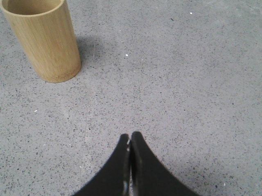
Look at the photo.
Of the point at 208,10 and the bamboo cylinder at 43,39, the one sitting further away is the point at 208,10.
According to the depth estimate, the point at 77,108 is 0.32 m from the camera.
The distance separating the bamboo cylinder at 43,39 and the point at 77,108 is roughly 0.11 m.
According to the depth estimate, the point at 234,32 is 0.44 m from the camera.
